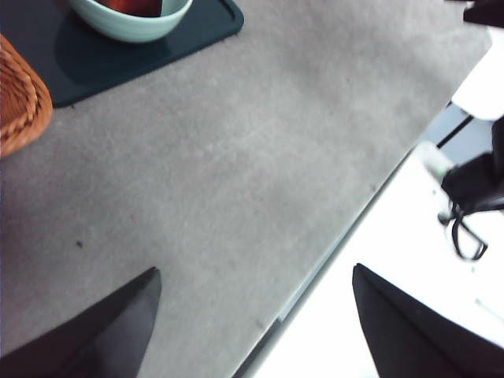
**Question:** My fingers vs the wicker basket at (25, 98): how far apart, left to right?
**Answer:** For the fingers to line up with the wicker basket at (25, 98), the hand should shift 6.1 in to the left.

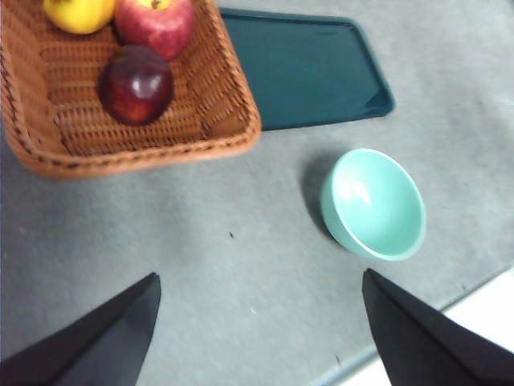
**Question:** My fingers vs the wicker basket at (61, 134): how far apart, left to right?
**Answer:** For the fingers to line up with the wicker basket at (61, 134), the hand should shift 6.7 in to the left.

